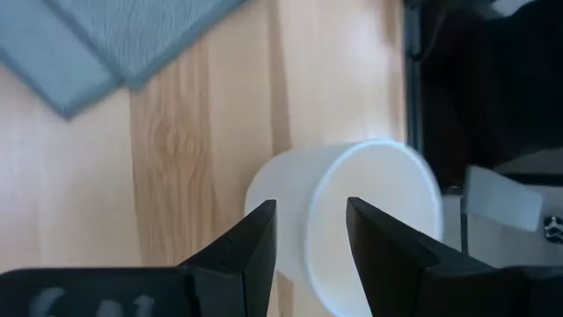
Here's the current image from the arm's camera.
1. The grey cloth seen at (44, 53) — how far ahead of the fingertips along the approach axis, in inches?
2.0in
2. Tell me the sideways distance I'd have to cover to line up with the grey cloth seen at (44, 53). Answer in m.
0.128m left
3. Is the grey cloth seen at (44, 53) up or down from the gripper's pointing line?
up
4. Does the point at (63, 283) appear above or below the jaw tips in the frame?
below
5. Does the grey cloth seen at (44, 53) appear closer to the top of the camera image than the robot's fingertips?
yes
